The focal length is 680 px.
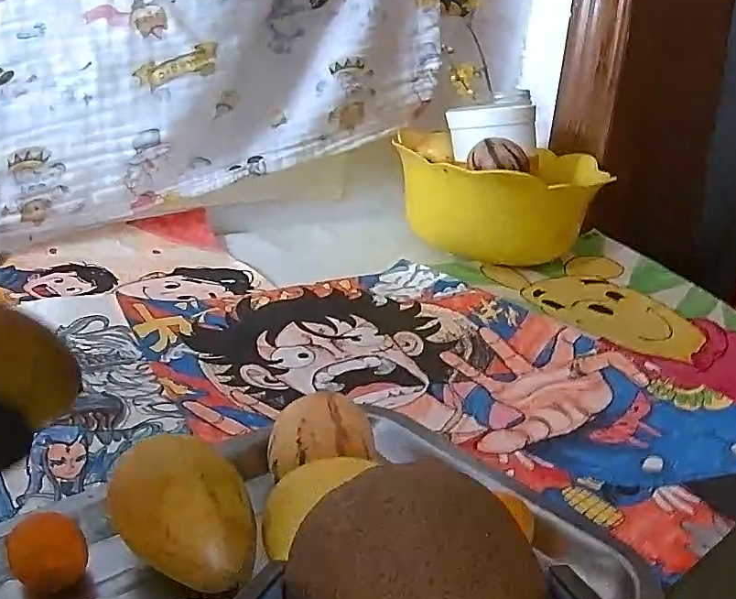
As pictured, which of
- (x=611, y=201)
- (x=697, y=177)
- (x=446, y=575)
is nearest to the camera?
(x=446, y=575)

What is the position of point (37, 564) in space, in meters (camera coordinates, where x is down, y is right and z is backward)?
(0.094, -0.128, -0.224)

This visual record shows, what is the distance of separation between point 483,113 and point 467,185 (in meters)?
0.071

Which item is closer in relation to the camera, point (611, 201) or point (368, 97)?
point (368, 97)

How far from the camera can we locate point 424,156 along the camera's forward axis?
65.3 centimetres

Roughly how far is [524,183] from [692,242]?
0.421 m

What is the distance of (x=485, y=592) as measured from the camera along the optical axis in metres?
0.109

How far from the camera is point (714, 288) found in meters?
0.827

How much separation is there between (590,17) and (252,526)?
64.1 cm

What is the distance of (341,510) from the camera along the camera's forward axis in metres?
0.125

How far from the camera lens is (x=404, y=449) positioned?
0.333 metres

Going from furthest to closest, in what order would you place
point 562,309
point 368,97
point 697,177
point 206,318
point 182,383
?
point 697,177 > point 368,97 > point 562,309 > point 206,318 > point 182,383

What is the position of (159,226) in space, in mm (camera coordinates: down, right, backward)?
(-71, -191, -609)

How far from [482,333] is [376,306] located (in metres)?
0.091

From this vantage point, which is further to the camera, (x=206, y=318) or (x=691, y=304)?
(x=691, y=304)

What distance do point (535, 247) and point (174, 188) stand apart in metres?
0.324

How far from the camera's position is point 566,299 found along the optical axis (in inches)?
22.74

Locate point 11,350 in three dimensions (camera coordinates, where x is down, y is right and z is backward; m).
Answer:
(0.010, -0.095, -0.164)

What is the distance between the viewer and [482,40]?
2.349 feet

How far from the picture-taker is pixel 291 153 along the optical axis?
2.058ft

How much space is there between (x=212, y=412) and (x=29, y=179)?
277 millimetres

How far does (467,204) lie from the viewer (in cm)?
58.5

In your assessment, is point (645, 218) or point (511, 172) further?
point (645, 218)
